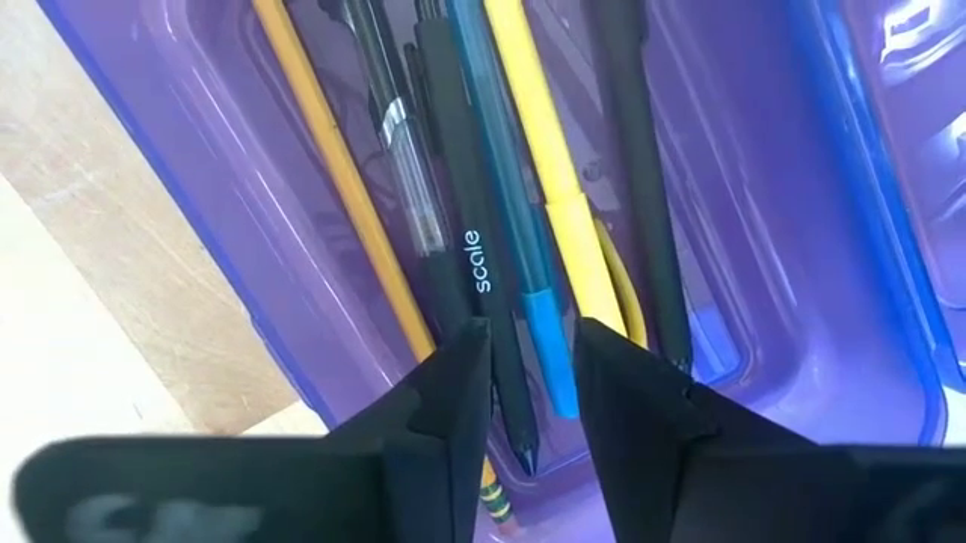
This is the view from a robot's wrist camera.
Question: With x increasing rightward, is the step dx from the box among yellow pencils at <785, 287> to the image centre positive?
Answer: no

Question: In a horizontally flipped copy of this image, which side of the blue pen at <521, 258> would the box among yellow pencils at <785, 287> be on, left or right?
Answer: left

